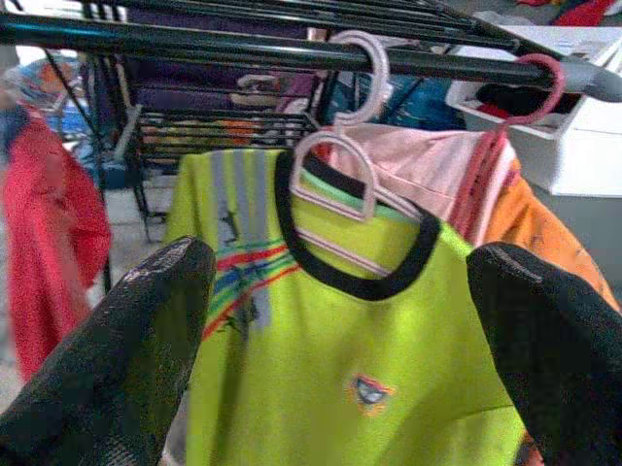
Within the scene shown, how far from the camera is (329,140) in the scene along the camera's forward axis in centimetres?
30.3

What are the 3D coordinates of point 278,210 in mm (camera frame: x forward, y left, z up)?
(328, 27, 14)

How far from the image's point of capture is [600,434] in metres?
0.063

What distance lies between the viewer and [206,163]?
343 mm

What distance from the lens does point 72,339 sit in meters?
0.063

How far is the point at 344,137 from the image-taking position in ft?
0.987

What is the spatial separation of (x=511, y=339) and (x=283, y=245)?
260 mm

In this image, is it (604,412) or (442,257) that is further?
(442,257)

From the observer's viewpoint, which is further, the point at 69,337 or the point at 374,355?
the point at 374,355

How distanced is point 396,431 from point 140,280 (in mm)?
330

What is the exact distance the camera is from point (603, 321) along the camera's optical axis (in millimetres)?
65

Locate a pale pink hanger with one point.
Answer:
(335, 184)

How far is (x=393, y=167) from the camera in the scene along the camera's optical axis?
0.346 meters

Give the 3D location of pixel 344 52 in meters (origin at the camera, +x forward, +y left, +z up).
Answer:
(0.255, -0.022, 0.113)

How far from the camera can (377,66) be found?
25.8 centimetres

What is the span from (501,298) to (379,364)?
0.840 feet

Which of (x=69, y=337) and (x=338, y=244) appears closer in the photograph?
(x=69, y=337)

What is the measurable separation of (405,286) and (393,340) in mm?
46
